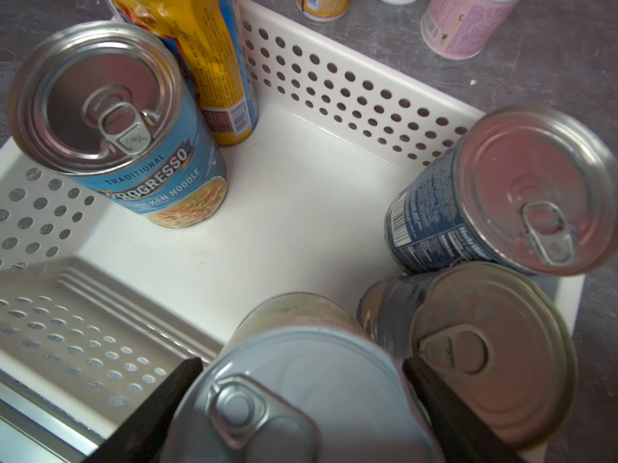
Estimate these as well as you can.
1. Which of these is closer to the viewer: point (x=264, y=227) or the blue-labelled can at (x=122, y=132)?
the blue-labelled can at (x=122, y=132)
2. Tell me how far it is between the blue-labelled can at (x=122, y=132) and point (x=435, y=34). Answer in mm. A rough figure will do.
approximately 310 mm
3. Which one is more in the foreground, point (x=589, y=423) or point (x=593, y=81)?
point (x=589, y=423)
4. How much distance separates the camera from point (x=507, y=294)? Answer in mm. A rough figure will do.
approximately 127 mm
